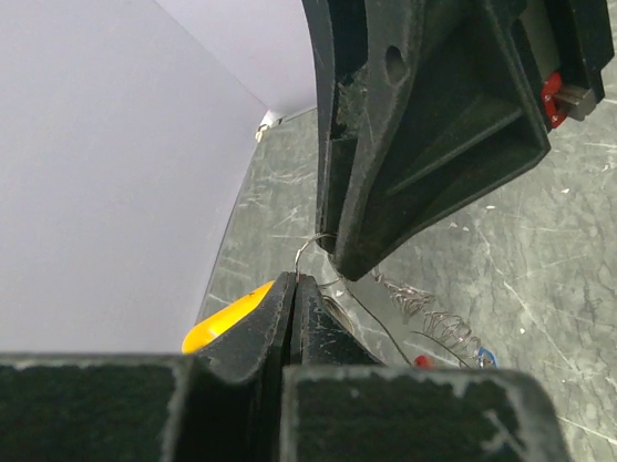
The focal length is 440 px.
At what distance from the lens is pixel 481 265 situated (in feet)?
1.311

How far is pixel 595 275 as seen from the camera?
33.3cm

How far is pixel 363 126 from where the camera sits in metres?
0.124

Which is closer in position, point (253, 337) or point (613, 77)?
point (253, 337)

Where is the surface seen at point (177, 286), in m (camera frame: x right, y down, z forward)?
(-0.199, 0.085, 0.665)

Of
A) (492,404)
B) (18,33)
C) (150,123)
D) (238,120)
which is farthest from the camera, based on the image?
(238,120)

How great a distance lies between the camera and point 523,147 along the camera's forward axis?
139 millimetres

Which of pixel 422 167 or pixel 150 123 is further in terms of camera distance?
pixel 150 123

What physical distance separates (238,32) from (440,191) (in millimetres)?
653

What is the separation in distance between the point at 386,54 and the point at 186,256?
0.620 m

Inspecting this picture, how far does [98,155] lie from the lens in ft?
1.941

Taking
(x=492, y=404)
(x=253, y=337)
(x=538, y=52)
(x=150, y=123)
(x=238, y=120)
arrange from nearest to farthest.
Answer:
(x=492, y=404) → (x=253, y=337) → (x=538, y=52) → (x=150, y=123) → (x=238, y=120)

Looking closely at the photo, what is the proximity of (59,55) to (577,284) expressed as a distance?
644 mm

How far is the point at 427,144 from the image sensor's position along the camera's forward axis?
0.132 m

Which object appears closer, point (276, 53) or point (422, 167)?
point (422, 167)

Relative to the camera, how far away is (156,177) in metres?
0.659

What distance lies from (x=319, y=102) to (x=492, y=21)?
61mm

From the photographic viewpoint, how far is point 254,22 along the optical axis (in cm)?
67.9

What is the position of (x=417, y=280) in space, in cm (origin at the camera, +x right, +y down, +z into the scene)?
(11.0, 5.1, 43.8)

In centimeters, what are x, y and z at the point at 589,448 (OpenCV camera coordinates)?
(19.0, 14.6, 28.4)

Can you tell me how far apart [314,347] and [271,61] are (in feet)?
2.382

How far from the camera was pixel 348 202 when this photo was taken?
140 millimetres

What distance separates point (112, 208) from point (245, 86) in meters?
0.351
